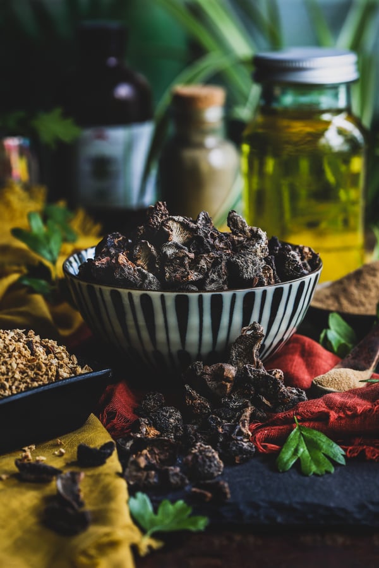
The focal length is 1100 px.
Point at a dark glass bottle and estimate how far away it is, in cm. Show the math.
Position in the image: (110, 129)
Edges: (100, 21), (119, 228)
Span in the image = sqrt((119 - 100)**2 + (228 - 21)**2) = 208 px
Physical span ~ 16.9 cm
Distance = focal length * physical span / span in the image = 1100 * 16.9 / 208 = 89.4 cm
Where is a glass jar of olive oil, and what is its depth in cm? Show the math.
Position in the image: (308, 155)
Edges: (297, 49), (325, 280)
Span in the image = sqrt((325 - 297)**2 + (280 - 49)**2) = 233 px
Physical span ~ 15.4 cm
Distance = focal length * physical span / span in the image = 1100 * 15.4 / 233 = 72.7 cm
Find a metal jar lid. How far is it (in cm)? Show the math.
Position in the image: (306, 66)
Edges: (254, 65), (357, 65)
Span in the image = 357 - 254 = 103 px
Physical span ~ 6.4 cm
Distance = focal length * physical span / span in the image = 1100 * 6.4 / 103 = 68.3 cm
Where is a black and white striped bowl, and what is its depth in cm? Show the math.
Position in the image: (186, 317)
Edges: (82, 315), (302, 319)
Span in the image = sqrt((302 - 82)**2 + (319 - 315)**2) = 220 px
Physical span ~ 10.9 cm
Distance = focal length * physical span / span in the image = 1100 * 10.9 / 220 = 54.5 cm
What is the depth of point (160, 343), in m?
0.55
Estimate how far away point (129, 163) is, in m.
0.90
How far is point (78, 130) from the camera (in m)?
0.85
